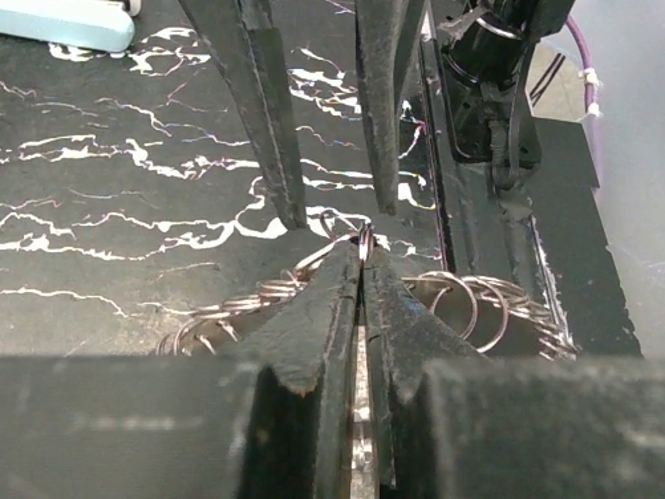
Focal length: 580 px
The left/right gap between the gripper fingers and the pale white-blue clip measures 20.4cm left.
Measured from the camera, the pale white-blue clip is 40.1cm away.
